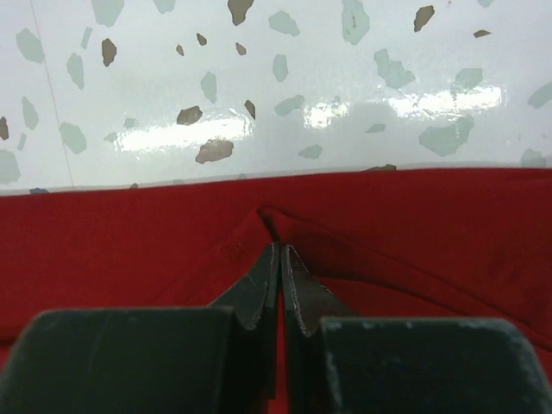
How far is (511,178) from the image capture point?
0.449ft

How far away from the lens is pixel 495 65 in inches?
5.28

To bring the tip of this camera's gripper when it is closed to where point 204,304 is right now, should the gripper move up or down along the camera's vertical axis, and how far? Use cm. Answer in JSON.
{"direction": "down", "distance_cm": 2.9}

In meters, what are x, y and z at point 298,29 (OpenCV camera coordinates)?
(0.007, -0.079, 0.146)

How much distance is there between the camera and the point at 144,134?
0.172 metres

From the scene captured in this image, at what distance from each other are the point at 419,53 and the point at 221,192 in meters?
0.106

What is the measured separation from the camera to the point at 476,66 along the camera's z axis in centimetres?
13.6

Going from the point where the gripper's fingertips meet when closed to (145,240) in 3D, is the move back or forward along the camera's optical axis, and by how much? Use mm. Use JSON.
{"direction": "forward", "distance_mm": 29}

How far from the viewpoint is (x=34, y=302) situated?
0.204 m

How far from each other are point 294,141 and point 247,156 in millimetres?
24

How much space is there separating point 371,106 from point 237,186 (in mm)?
71

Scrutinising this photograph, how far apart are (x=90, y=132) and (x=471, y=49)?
0.185m

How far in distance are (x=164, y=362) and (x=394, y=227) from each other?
5.20 inches

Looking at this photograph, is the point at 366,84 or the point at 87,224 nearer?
the point at 366,84

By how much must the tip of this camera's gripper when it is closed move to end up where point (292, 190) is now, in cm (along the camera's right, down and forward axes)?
(0.6, -2.8, 0.8)

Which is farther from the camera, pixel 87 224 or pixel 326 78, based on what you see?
pixel 87 224

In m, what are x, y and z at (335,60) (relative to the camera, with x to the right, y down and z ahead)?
(0.023, -0.065, 0.146)

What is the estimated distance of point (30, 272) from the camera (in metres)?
0.200

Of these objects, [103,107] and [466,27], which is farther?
[103,107]

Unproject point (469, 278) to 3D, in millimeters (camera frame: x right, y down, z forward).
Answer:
(80, 28, 145)

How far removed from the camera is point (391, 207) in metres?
0.148

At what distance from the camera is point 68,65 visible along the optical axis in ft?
0.565

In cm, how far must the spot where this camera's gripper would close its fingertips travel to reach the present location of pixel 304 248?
1.5

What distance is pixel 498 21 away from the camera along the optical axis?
131mm

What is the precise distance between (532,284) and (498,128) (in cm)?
6.6
